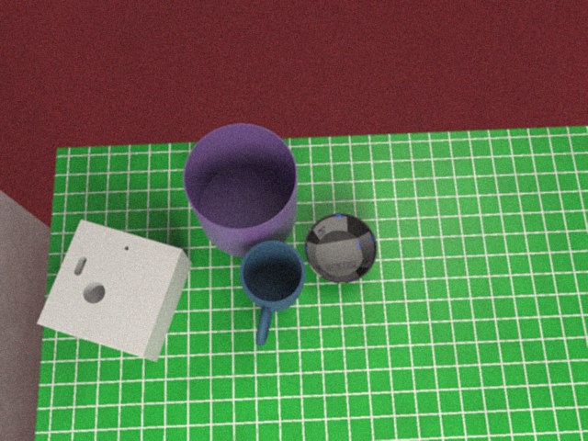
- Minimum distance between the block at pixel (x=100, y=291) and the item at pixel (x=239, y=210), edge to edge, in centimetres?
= 4
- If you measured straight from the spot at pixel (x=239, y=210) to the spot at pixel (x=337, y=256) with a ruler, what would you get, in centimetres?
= 13
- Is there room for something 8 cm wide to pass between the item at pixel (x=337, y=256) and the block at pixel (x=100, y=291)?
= Yes.
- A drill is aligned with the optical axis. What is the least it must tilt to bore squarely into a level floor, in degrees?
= 18
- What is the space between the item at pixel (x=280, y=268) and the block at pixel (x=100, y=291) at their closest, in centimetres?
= 7
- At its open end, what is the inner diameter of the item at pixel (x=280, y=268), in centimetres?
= 6
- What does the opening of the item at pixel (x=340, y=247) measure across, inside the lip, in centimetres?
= 8
